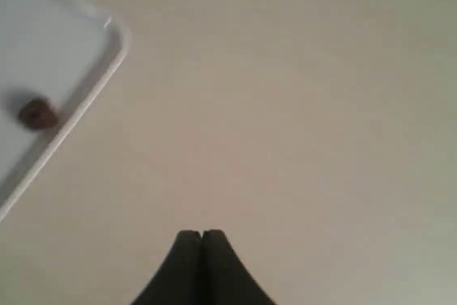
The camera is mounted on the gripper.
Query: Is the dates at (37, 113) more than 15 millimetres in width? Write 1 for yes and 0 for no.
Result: 1
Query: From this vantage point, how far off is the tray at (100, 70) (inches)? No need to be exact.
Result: 14 inches
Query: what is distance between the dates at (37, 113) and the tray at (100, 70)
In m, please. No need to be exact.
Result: 0.07 metres
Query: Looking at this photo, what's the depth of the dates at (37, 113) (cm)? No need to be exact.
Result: 32 centimetres
